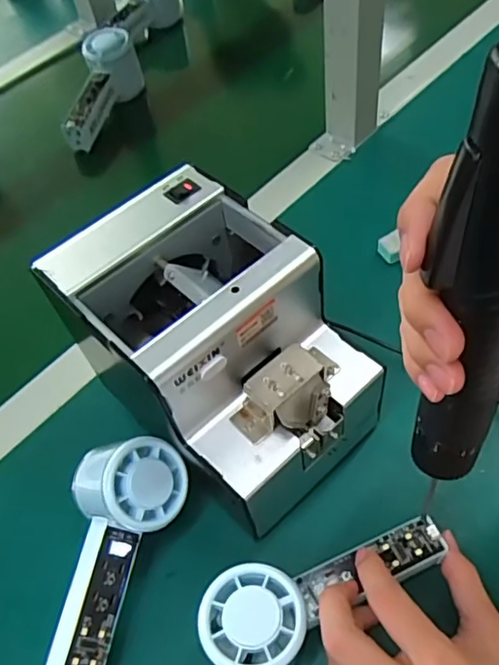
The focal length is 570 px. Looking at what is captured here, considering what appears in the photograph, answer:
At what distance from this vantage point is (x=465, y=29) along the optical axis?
730 mm

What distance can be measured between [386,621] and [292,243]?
213 mm

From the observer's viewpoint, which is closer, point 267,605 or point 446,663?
point 446,663

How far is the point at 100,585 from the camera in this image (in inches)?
13.36

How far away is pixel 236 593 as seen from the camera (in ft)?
0.999

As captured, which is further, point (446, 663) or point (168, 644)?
point (168, 644)

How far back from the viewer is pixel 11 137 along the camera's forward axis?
713 mm

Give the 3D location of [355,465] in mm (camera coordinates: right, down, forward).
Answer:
(79, 98, 411)

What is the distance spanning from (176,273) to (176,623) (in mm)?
223

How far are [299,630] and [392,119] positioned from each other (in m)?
0.534

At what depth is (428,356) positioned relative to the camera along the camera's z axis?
0.226 m

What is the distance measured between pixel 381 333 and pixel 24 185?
0.445 meters

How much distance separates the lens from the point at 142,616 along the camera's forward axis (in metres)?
0.362

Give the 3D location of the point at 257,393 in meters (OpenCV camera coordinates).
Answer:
(0.005, 0.036, 0.331)

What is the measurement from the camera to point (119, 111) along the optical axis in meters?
0.739

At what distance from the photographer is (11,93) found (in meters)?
0.745

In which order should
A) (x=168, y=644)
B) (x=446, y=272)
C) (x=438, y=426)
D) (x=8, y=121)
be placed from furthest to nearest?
(x=8, y=121) → (x=168, y=644) → (x=438, y=426) → (x=446, y=272)

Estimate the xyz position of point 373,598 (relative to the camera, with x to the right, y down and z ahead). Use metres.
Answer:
(0.065, 0.140, 0.287)

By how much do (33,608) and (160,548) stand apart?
0.092 metres

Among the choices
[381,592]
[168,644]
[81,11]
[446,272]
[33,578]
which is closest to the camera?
[446,272]

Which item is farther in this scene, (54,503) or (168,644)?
(54,503)

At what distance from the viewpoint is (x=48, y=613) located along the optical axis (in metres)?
0.376
